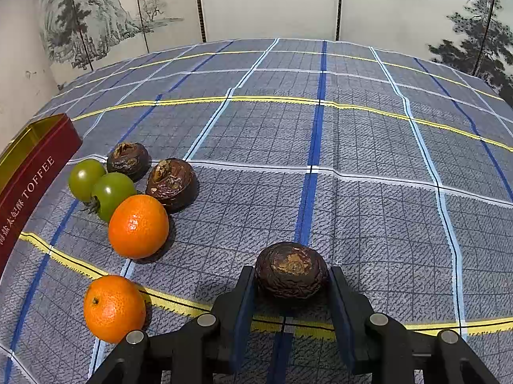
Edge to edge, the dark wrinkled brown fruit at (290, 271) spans 3.4 cm.
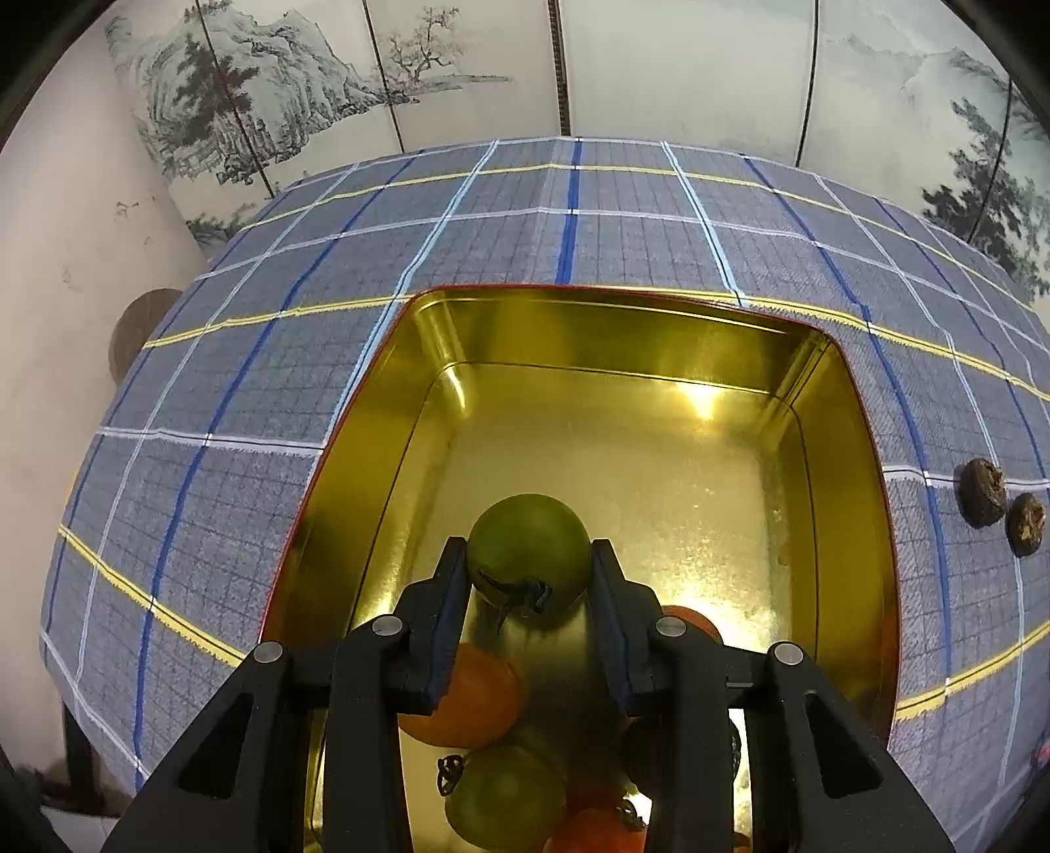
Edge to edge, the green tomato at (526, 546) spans 3.3 cm.
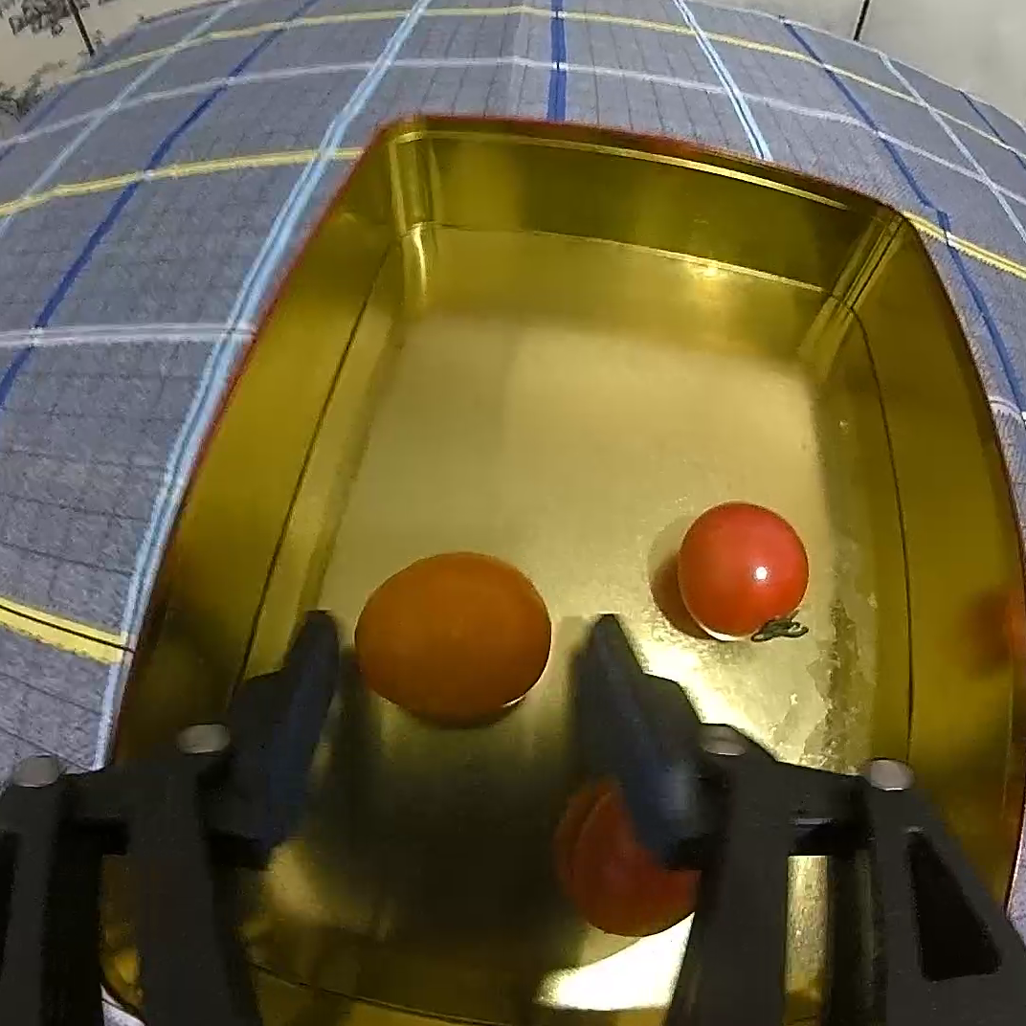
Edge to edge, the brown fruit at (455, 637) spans 3.7 cm.
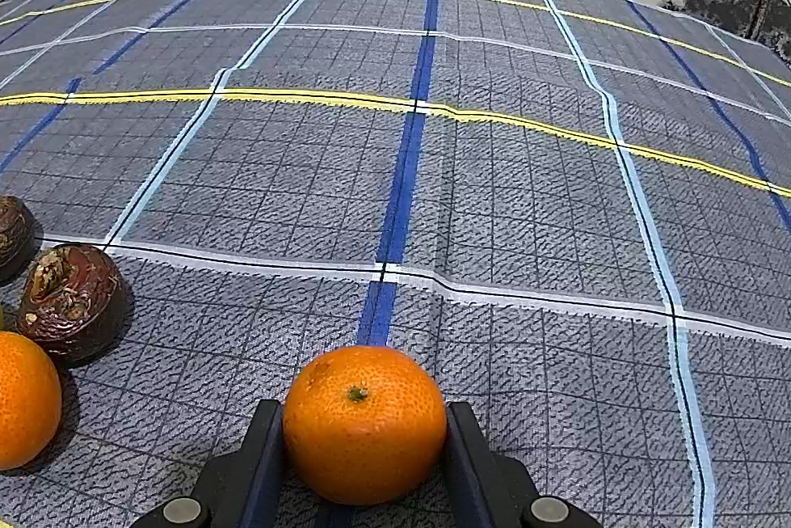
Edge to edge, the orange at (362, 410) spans 3.6 cm.
